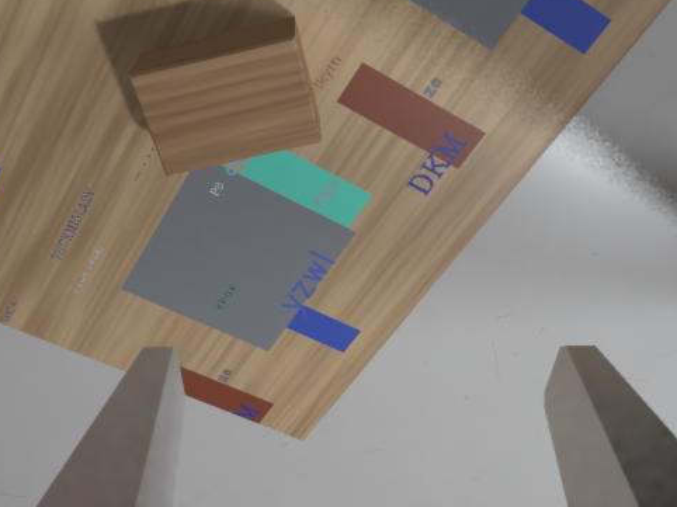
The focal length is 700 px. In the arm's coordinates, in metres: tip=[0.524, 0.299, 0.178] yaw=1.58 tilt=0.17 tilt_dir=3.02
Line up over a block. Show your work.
Block: pixel (228, 96)
Where the gripper would land: (323, 38)
Gap right in the picture ≈ -0.036 m
Gap up in the picture ≈ -0.013 m
Picture right, in the arm's axes = (cos(yaw), sin(yaw)) = (cos(1.58), sin(1.58)) = (-0.009, 1.000)
Picture up, in the arm's axes = (-sin(yaw), cos(yaw)) = (-1.000, -0.009)
Move = gap right * picture right + gap up * picture up = -0.036 * (-0.009, 1.000) + (-0.013) * (-1.000, -0.009) = (0.013, -0.036) m
Target = tip + move = (0.524, 0.299) + (0.013, -0.036) = (0.537, 0.263) m
Length of the move = sqrt(0.013^2 + (-0.036)^2) = 0.038 m
Lined up before moving (within 0.02 m)? 0.038 >= 0.02, so no
